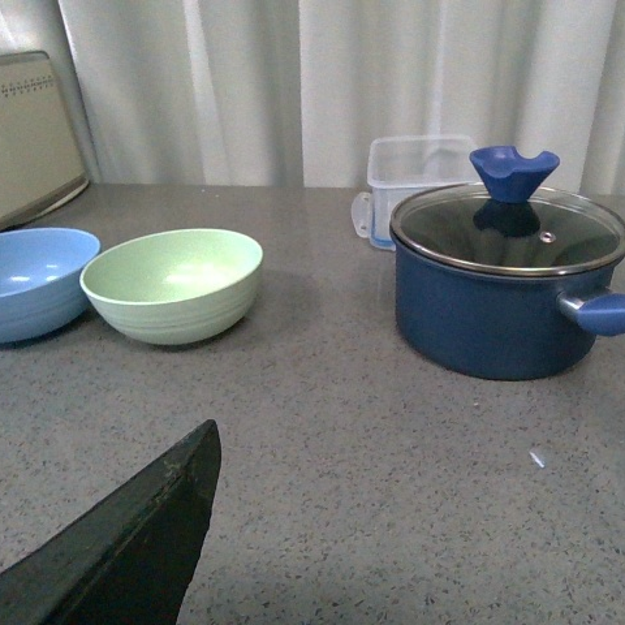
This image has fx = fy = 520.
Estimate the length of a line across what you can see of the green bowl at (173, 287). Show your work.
Real size: about 12.6 cm
Opposite edges: (82, 287), (258, 287)
Size in pixels = 258 - 82 = 176 px
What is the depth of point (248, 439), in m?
0.315
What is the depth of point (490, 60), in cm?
64.5
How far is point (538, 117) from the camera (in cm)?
67.9
